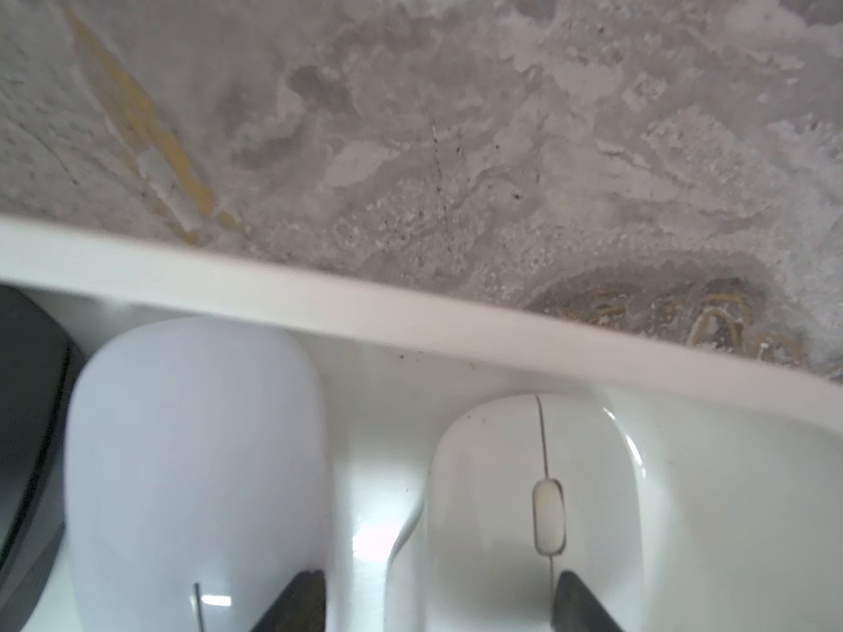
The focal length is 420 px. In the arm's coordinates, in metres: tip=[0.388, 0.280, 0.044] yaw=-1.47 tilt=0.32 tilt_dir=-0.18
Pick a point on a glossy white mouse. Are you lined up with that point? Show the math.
Glossy white mouse: pixel (481, 491)
Going straight down, the gripper lands at: (443, 594)
Error right in the image ~ 0.009 m
Error up in the image ~ 0.021 m
Image right, in the arm's axes = (cos(yaw), sin(yaw)) = (cos(-1.47), sin(-1.47)) = (0.101, -0.995)
Image up, in the arm's axes = (-sin(yaw), cos(yaw)) = (0.995, 0.101)
Move = error right * image right + error up * image up = 0.009 * (0.101, -0.995) + 0.021 * (0.995, 0.101) = (0.022, -0.007) m
Goal = tip + move = (0.388, 0.280) + (0.022, -0.007) = (0.410, 0.273) m
Length of the move = sqrt(0.022**2 + (-0.007)**2) = 0.023 m
Lined up (within 0.02 m)? 0.023 >= 0.02, so no
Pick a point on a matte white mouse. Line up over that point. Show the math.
Matte white mouse: pixel (198, 451)
Going straight down, the gripper lands at: (443, 594)
Error right in the image ~ -0.051 m
Error up in the image ~ 0.031 m
Image right, in the arm's axes = (cos(yaw), sin(yaw)) = (cos(-1.47), sin(-1.47)) = (0.101, -0.995)
Image up, in the arm's axes = (-sin(yaw), cos(yaw)) = (0.995, 0.101)
Move = error right * image right + error up * image up = -0.051 * (0.101, -0.995) + 0.031 * (0.995, 0.101) = (0.026, 0.054) m
Goal = tip + move = (0.388, 0.280) + (0.026, 0.054) = (0.414, 0.334) m
Length of the move = sqrt(0.026**2 + 0.054**2) = 0.060 m
Lined up before moving (within 0.02 m)? 0.060 >= 0.02, so no
